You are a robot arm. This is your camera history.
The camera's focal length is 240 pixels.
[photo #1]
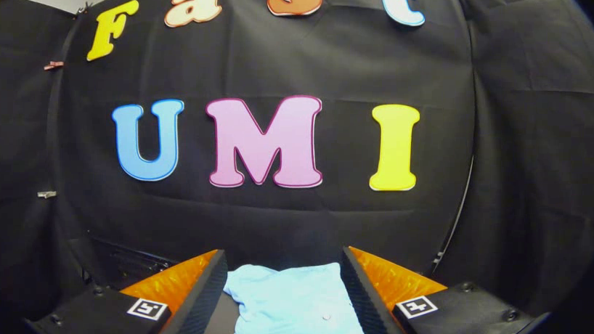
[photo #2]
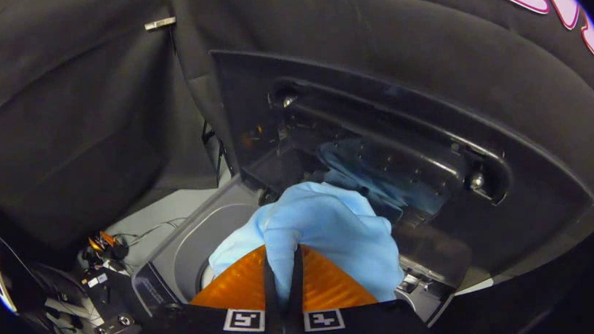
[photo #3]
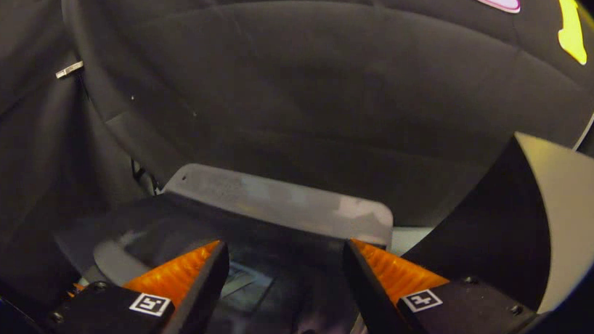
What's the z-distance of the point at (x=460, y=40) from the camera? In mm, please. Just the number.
307
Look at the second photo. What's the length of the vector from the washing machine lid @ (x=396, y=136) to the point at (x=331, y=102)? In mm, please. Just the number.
55
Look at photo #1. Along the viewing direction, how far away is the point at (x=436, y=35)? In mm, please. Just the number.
633
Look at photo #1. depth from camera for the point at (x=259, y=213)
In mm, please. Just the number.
736
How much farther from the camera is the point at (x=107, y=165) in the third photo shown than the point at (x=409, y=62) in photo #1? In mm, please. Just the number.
119
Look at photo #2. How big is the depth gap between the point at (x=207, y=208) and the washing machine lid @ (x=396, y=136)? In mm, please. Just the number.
185
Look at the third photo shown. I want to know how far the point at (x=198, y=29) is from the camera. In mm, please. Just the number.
417
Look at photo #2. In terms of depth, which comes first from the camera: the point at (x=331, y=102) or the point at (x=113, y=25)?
point at (x=331, y=102)
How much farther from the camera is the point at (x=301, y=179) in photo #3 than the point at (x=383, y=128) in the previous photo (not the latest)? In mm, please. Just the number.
564
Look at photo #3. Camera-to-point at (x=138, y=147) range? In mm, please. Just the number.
779
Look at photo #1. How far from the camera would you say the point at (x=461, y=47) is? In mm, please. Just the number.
635
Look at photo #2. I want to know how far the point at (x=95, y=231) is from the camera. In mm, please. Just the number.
838
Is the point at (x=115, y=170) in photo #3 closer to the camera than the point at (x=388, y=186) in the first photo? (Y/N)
N
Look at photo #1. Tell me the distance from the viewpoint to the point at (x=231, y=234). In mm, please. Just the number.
746
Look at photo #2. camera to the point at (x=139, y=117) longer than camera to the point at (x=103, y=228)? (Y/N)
N
